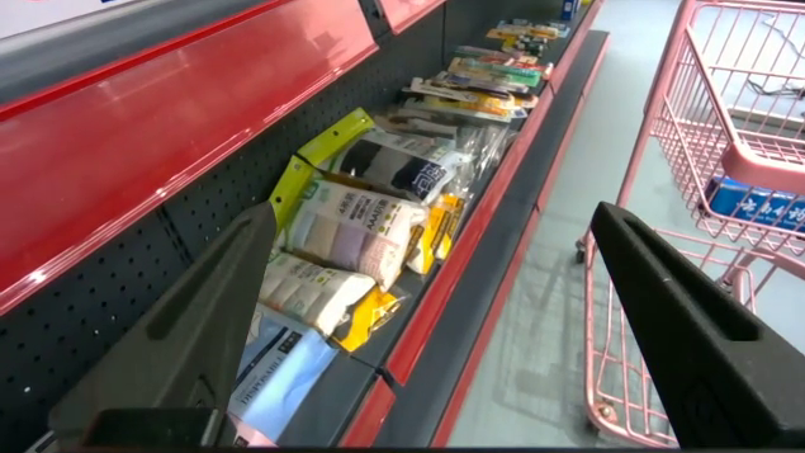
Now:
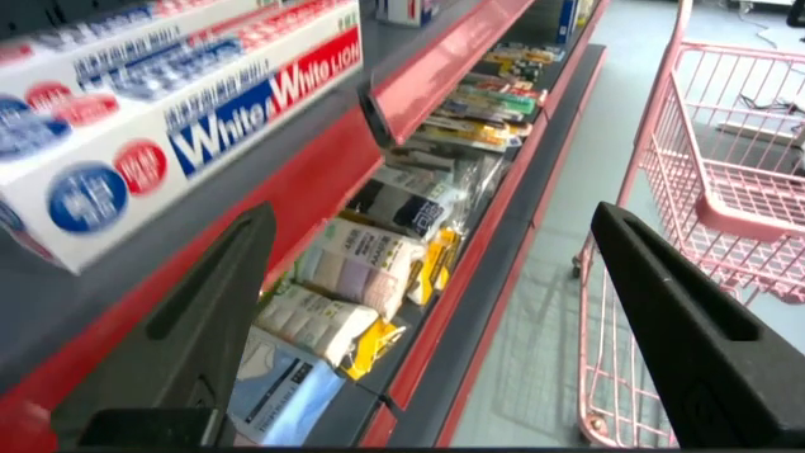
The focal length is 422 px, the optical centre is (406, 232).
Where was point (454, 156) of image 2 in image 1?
[457, 124]
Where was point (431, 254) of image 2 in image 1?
[433, 219]
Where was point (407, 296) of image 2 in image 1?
[406, 264]
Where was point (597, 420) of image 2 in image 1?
[606, 407]
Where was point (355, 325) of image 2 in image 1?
[350, 292]
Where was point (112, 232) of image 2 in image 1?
out of view
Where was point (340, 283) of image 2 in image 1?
[333, 250]
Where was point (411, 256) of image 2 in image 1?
[411, 221]
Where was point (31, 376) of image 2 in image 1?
out of view
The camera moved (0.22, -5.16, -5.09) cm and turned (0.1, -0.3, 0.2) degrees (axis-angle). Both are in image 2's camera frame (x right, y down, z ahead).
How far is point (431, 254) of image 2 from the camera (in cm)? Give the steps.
In image 1: (433, 219)
Lens distortion: small
Without the rotation = (433, 219) rotated by (-0.1, 0.3, -0.2) degrees = (435, 220)
Disparity in y = 220 - 254 = -34 px
Pixels from centre = 220 - 232 = -12 px
Depth = (focal length * move down - pixels from centre * move ahead) / disparity = (422 * (-5.16) - (-12) * (-5.09)) / (-34) = (-2177.52 - 61.08) / (-34) = -2238.6 / (-34) = 65.8 cm
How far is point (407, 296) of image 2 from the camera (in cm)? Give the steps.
In image 1: (406, 264)
Lens distortion: small
Without the rotation = (406, 264) rotated by (-0.1, 0.3, -0.2) degrees = (408, 265)
Disparity in y = 265 - 296 = -31 px
Pixels from centre = 265 - 232 = 33 px
Depth = (focal length * move down - pixels from centre * move ahead) / disparity = (422 * (-5.16) - 33 * (-5.09)) / (-31) = (-2177.52 - (-167.97)) / (-31) = -2009.55 / (-31) = 64.8 cm
